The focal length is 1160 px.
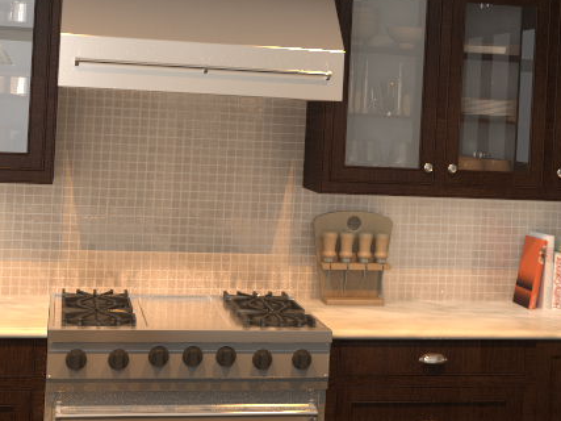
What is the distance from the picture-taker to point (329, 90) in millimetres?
3865

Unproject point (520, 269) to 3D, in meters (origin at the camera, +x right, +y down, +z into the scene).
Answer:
(0.96, 0.23, 4.63)

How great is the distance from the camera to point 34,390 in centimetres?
378

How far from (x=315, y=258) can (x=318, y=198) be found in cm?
23

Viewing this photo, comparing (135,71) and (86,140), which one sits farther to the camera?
(86,140)

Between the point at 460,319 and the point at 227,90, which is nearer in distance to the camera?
the point at 227,90

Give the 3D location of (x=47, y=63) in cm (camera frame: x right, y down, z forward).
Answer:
(-79, -50, 398)

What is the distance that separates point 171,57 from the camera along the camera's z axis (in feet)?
12.3

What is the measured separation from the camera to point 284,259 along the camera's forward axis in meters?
4.50

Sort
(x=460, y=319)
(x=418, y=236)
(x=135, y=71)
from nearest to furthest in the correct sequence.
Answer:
(x=135, y=71), (x=460, y=319), (x=418, y=236)

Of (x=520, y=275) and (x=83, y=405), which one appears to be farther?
(x=520, y=275)

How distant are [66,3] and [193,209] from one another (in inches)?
39.2

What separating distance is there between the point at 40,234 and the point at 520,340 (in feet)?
5.82

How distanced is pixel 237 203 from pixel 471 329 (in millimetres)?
1023

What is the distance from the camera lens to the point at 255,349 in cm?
384

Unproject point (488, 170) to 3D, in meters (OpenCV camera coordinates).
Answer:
(0.78, -0.15, 4.31)

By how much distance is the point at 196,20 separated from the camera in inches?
151

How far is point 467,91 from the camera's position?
14.0 feet

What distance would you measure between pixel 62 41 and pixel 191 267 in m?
1.11

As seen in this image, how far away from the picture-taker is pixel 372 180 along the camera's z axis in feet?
13.9

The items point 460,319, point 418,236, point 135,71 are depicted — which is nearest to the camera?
point 135,71

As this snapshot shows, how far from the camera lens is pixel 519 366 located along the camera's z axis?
407 centimetres

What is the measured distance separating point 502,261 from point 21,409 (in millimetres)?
1967
